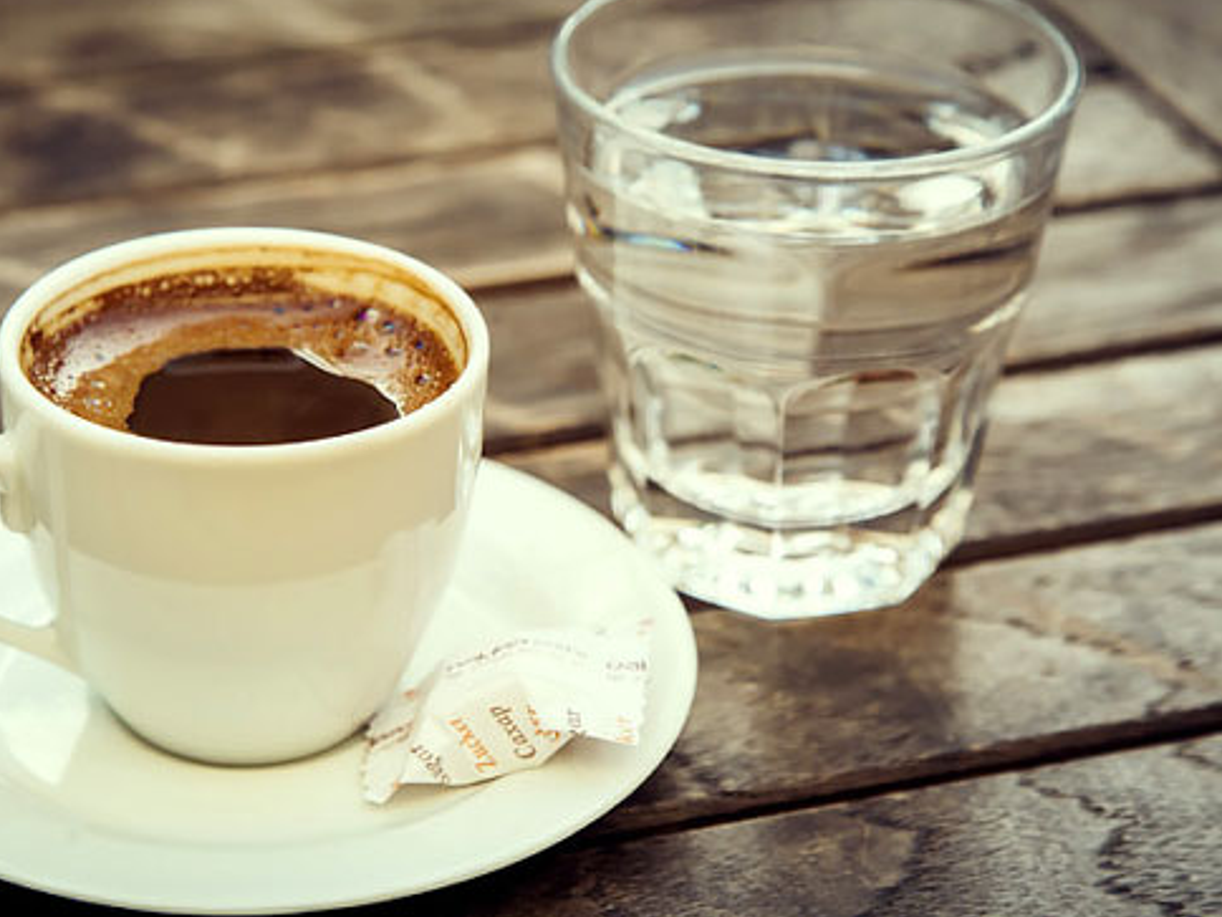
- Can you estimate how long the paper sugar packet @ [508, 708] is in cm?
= 4.2
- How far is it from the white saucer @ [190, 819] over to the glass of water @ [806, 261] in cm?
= 12.4
